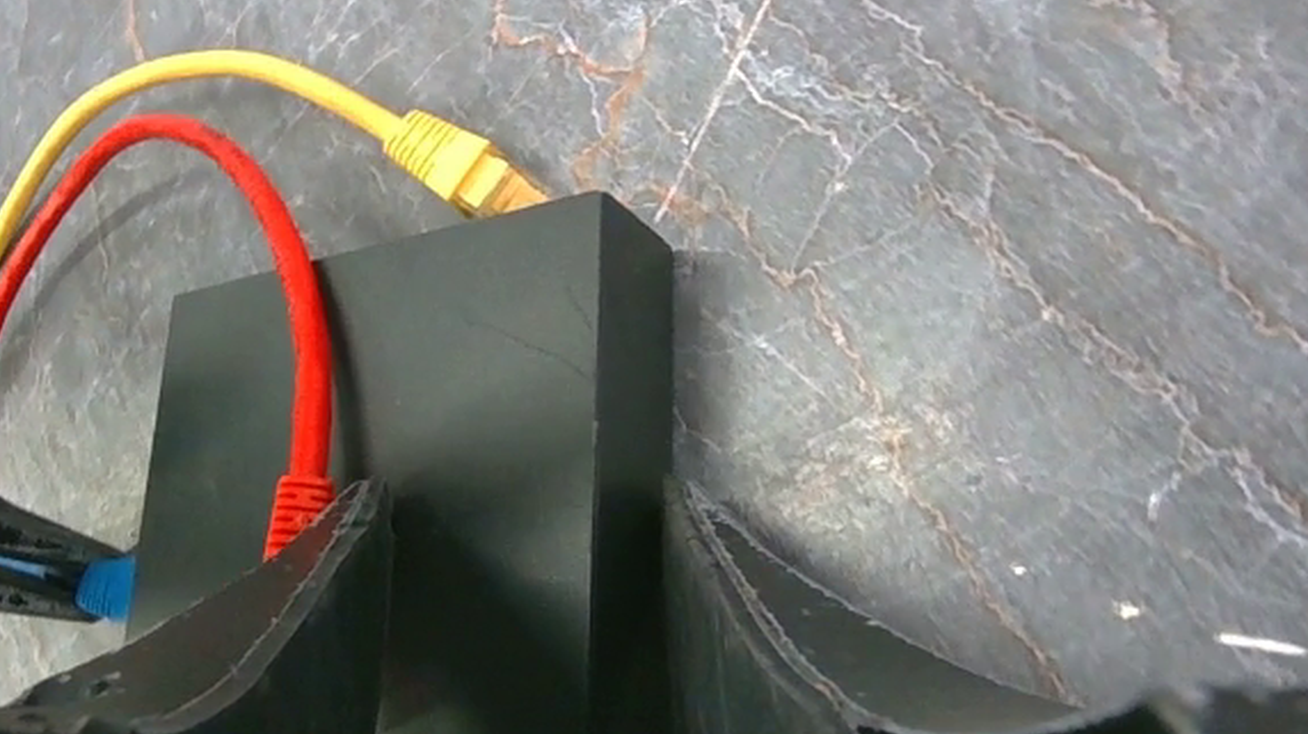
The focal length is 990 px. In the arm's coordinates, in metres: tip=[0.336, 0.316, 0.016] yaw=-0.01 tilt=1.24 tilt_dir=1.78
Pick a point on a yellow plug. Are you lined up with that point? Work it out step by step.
Yellow plug: at (453, 161)
Spot straight below the gripper: (525, 501)
Error right in the picture ≈ -0.019 m
Error up in the picture ≈ 0.066 m
Picture right, in the arm's axes = (cos(yaw), sin(yaw)) = (cos(-0.01), sin(-0.01)) = (1.000, -0.010)
Picture up, in the arm's axes = (-sin(yaw), cos(yaw)) = (0.010, 1.000)
Move = error right · picture right + error up · picture up = -0.019 · (1.000, -0.010) + 0.066 · (0.010, 1.000) = (-0.018, 0.066) m
New position = tip + move = (0.336, 0.316) + (-0.018, 0.066) = (0.318, 0.382) m
Length of the move = √((-0.018)² + 0.066²) = 0.068 m
Lined up (within 0.02 m)? 0.068 ≥ 0.02, so no
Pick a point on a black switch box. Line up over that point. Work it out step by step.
Black switch box: at (499, 325)
Spot straight below the gripper: (525, 501)
Error right in the picture ≈ 0.001 m
Error up in the picture ≈ 0.026 m
Picture right, in the arm's axes = (cos(yaw), sin(yaw)) = (cos(-0.01), sin(-0.01)) = (1.000, -0.010)
Picture up, in the arm's axes = (-sin(yaw), cos(yaw)) = (0.010, 1.000)
Move = error right · picture right + error up · picture up = 0.001 · (1.000, -0.010) + 0.026 · (0.010, 1.000) = (0.001, 0.026) m
New position = tip + move = (0.336, 0.316) + (0.001, 0.026) = (0.337, 0.342) m
Length of the move = √(0.001² + 0.026²) = 0.026 m
Already lined up (within 0.02 m)? 0.026 ≥ 0.02, so no
